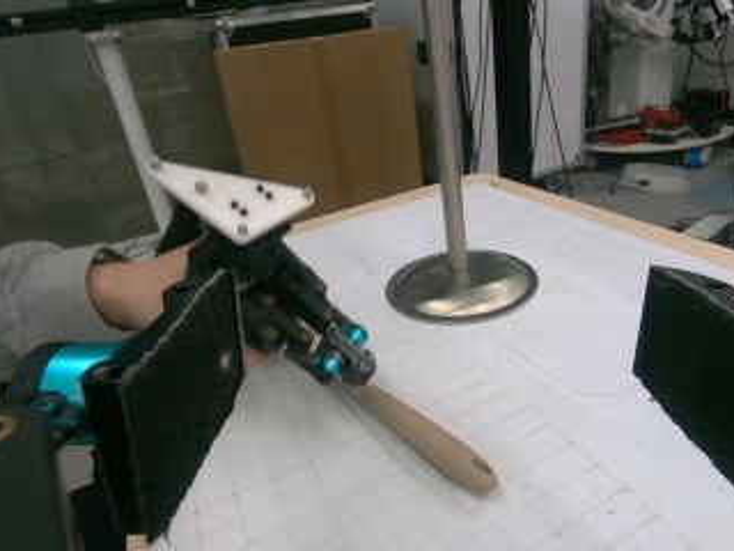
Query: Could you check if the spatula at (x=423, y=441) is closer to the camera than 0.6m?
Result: yep
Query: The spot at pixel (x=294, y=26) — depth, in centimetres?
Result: About 193.6cm.
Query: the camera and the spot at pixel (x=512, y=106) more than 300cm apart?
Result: nope
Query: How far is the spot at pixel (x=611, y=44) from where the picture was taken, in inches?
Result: Somewhere near 118.8in.
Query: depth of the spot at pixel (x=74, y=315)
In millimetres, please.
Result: It's about 344mm away.
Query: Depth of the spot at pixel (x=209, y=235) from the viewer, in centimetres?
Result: Its depth is about 30.8cm.
